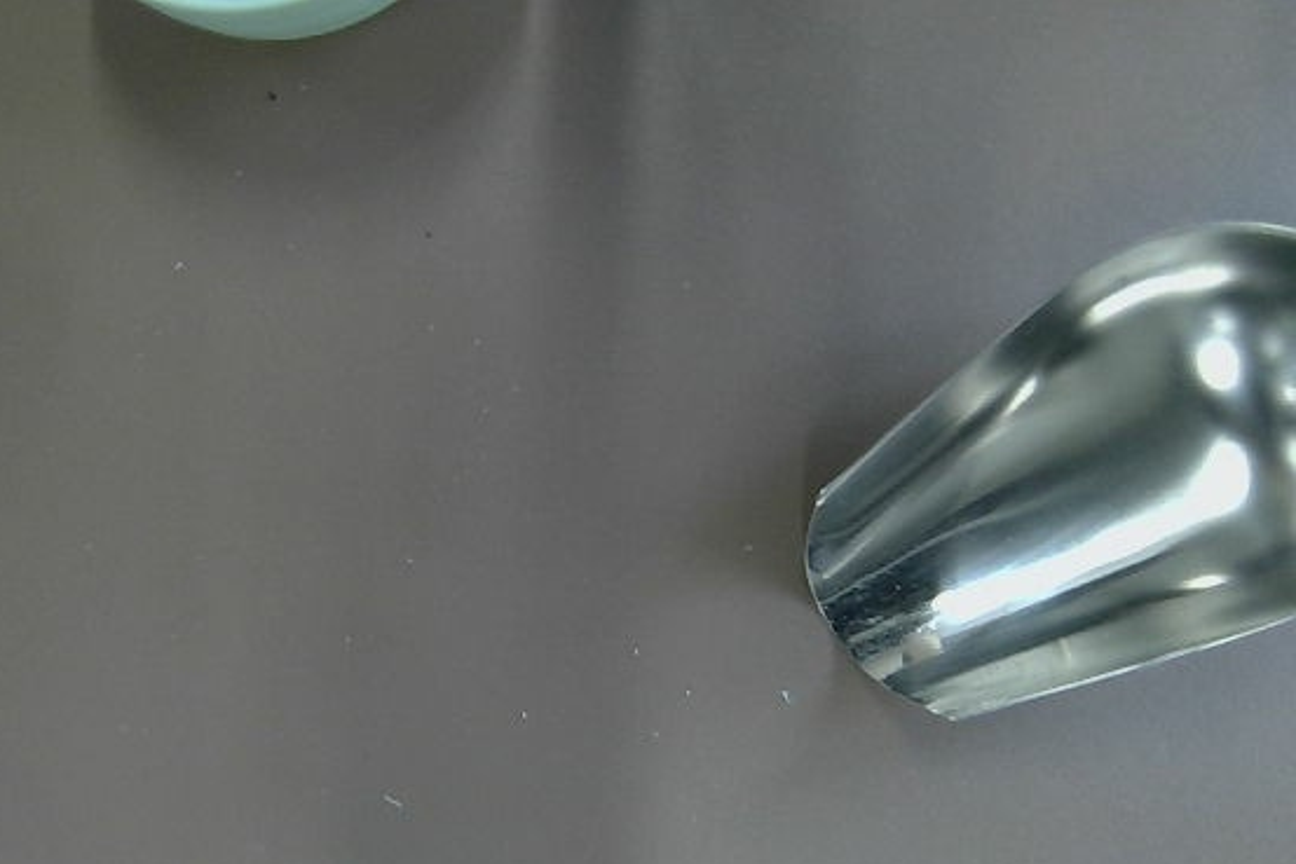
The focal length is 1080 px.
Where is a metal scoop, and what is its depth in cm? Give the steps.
Location: (1062, 549)
Opposite edges: (1026, 320), (1130, 668)
Apparent span = √((1130 - 1026)² + (668 - 320)²) = 363 px
Actual span ≈ 9.4 cm
Distance from the camera = focal length · actual span / apparent span = 1080 · 9.4 / 363 = 28.0 cm
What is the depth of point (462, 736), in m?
0.320
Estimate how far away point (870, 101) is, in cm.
30.9
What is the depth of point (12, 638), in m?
0.336
